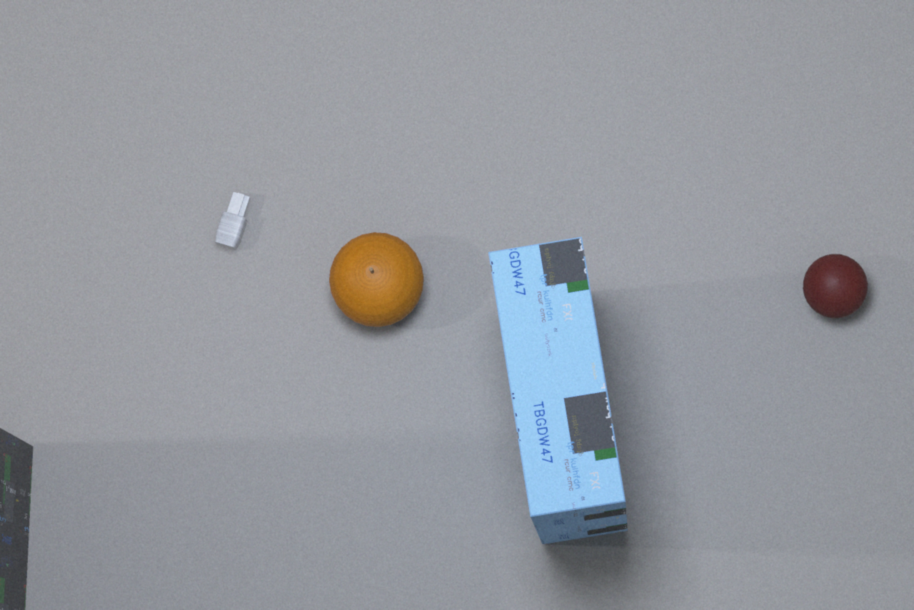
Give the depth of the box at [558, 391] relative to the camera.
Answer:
1.7 m
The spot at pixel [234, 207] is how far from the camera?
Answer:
2.0 m
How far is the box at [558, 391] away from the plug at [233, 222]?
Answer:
0.3 m
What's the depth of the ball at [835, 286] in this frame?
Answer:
1.9 m
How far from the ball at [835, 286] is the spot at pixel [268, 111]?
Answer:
0.4 m
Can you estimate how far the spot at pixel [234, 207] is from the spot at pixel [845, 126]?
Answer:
0.4 m
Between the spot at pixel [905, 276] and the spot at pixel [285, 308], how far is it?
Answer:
0.4 m
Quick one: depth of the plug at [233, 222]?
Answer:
2.0 m
